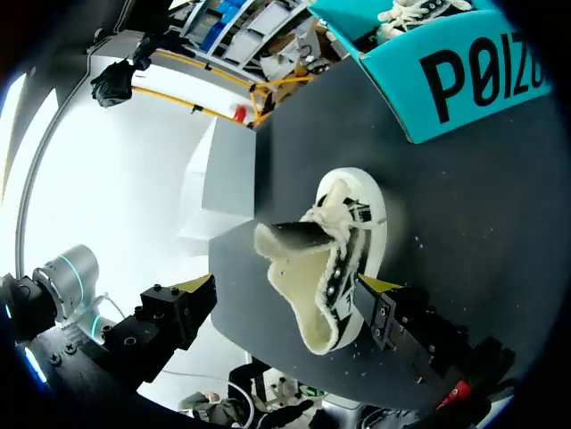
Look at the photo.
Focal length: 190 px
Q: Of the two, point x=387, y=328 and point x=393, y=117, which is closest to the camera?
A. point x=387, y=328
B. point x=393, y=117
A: A. point x=387, y=328
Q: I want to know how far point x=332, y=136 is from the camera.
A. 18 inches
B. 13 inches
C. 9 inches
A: B. 13 inches
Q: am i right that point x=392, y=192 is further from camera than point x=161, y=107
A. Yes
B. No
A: B. No
